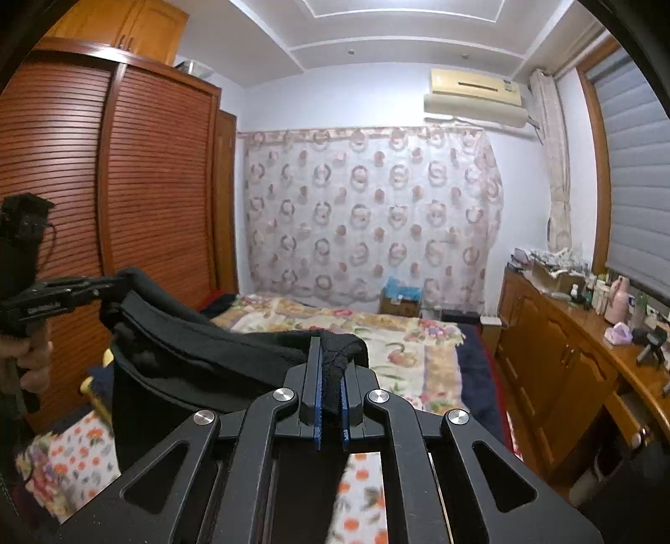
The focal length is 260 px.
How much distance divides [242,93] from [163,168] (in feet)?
5.683

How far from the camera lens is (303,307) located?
159.5 centimetres

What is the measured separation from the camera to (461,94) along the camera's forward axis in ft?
4.513

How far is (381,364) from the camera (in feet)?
3.460

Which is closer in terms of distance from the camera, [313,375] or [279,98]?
[313,375]

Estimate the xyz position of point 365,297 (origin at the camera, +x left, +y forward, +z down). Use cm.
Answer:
(-32.2, 221.5, 16.9)

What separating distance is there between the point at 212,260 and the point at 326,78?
1838mm

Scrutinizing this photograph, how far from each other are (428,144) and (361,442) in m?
2.142

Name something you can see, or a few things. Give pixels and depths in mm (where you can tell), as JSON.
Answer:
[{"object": "wooden dresser", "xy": [565, 355]}, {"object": "patterned curtain", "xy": [369, 209], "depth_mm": 2023}]

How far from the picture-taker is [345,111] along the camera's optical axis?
6.041 feet

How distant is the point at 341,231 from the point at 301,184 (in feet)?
1.748

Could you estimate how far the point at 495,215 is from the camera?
5.584 ft

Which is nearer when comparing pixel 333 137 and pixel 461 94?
pixel 461 94

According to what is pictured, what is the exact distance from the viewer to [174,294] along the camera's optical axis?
114.1 centimetres

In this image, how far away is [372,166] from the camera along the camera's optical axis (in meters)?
1.918

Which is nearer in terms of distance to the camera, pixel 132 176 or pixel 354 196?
pixel 132 176

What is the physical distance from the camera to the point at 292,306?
159.6 centimetres

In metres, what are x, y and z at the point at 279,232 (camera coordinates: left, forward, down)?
(0.443, 2.282, -0.414)
